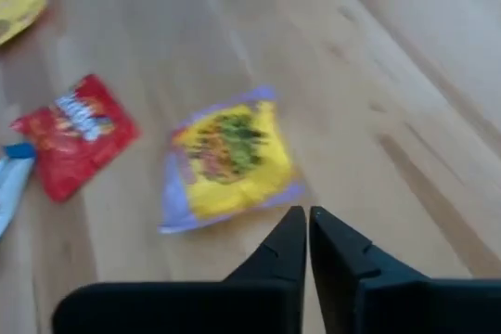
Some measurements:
The physical width of the red packet seen at (x=71, y=134) comes out to 2.7 in.
The z-distance from the camera to the yellow candy packet seen at (x=229, y=159) is 6.3 in.
